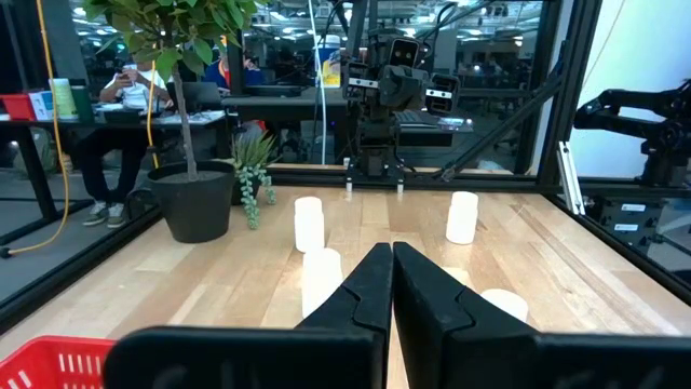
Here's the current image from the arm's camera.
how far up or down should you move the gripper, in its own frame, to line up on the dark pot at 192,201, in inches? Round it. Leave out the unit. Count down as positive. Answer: 4
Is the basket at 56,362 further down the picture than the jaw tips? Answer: yes
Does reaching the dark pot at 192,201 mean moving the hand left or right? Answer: left
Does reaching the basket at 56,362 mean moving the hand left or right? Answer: left
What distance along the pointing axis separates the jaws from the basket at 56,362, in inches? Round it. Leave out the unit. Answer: 4
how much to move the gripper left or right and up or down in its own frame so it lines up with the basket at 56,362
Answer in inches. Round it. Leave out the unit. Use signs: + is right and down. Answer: [-9, 6]
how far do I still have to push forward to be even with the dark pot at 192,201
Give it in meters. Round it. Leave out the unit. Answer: 0.34
